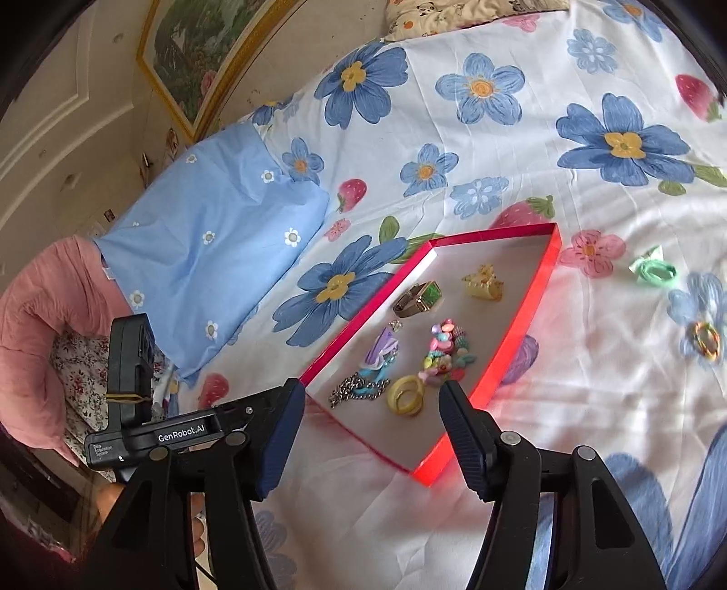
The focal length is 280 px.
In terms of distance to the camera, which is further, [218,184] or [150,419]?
[218,184]

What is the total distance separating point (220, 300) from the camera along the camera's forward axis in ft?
2.024

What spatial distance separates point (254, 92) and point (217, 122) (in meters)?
0.388

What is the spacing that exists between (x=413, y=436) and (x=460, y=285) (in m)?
0.192

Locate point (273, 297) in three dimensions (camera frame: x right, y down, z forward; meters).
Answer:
(-0.224, -0.032, 0.633)

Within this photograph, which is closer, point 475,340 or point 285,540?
point 285,540

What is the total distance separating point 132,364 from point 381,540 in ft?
0.649

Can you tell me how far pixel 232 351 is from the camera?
1.799 ft

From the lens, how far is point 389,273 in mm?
434

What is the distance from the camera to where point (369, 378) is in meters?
0.287

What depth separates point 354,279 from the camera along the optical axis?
0.486m

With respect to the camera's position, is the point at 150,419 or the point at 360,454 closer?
the point at 150,419

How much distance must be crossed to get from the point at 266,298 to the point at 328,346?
37.1 centimetres

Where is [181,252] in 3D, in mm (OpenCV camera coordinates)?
(-542, -171, 667)

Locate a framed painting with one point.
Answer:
(196,55)

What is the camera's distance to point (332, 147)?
2.153 ft

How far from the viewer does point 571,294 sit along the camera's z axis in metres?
0.208

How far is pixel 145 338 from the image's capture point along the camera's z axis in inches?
6.18
